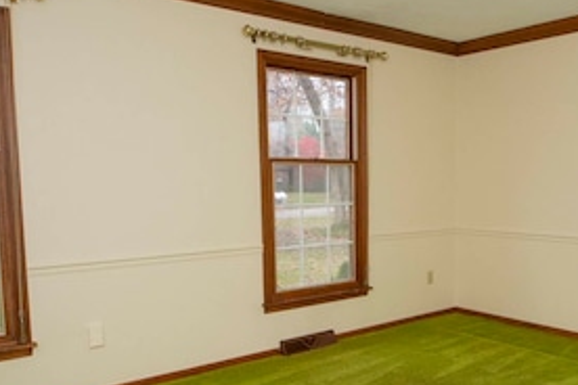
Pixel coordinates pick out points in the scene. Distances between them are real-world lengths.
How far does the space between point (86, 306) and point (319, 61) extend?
2.30 m

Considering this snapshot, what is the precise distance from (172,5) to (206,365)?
228 centimetres

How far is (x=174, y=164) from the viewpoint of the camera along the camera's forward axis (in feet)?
13.1

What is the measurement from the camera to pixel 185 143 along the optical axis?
159 inches

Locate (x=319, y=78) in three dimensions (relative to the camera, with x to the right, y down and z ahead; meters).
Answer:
(0.26, -0.86, 4.73)

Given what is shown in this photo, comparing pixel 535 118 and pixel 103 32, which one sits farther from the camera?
pixel 535 118

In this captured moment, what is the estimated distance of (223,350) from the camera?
4.16 metres

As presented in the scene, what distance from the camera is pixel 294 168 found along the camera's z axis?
15.0 ft

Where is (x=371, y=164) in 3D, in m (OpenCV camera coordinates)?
(0.69, -0.22, 4.90)

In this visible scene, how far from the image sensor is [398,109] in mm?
5058

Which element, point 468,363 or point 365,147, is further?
point 365,147

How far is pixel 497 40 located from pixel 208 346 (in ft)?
11.0

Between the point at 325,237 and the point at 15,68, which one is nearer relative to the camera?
the point at 15,68

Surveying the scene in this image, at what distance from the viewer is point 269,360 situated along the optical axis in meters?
4.24

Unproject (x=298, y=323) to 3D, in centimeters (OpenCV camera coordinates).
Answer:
(9, 98, 449)

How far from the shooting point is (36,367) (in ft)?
11.7

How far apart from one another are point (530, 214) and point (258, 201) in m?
2.23

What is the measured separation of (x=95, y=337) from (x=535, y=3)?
11.7 ft

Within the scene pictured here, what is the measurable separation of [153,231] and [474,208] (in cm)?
281

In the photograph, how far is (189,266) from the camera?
4044 millimetres

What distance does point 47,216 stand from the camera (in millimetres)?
3615
